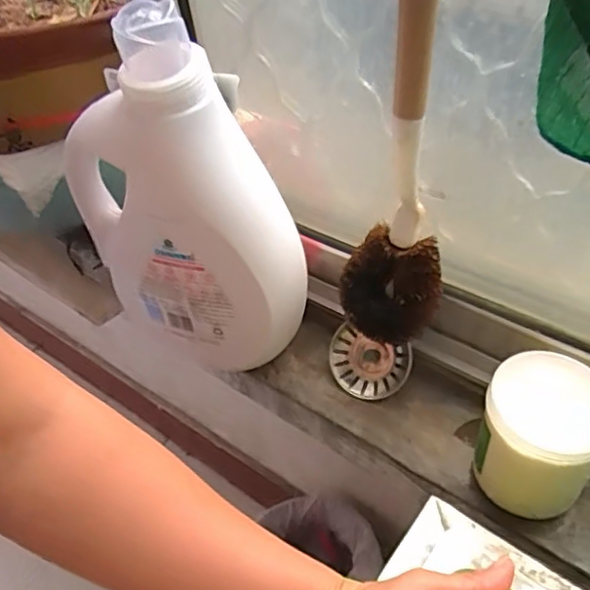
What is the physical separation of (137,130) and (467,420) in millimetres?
352

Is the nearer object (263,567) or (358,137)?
(263,567)

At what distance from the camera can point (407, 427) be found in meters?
0.512

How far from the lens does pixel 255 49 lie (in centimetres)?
66.6

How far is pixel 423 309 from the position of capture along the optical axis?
1.494 feet

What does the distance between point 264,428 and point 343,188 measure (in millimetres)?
472

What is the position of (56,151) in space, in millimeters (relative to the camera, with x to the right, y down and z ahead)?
(-220, -132, 544)

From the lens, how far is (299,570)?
337mm

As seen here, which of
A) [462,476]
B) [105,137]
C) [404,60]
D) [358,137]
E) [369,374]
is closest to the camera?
[404,60]

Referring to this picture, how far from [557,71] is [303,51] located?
0.448 m

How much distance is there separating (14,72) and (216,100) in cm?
22.0

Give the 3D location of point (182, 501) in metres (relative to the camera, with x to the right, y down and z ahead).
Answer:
(-0.061, 0.113, 0.323)

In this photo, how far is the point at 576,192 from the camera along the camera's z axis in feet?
1.728

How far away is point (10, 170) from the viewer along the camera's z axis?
526 millimetres

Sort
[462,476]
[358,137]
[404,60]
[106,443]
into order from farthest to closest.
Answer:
[358,137] → [462,476] → [404,60] → [106,443]

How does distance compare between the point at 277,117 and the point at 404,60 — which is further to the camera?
the point at 277,117

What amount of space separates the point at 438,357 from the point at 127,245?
28.3 centimetres

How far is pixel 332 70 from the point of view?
626 mm

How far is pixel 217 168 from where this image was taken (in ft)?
1.386

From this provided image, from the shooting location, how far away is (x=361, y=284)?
0.486 m

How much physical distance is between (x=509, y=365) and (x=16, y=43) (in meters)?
0.464

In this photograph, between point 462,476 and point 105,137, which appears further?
point 462,476

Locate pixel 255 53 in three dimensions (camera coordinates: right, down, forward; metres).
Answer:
(-0.045, -0.273, 0.671)
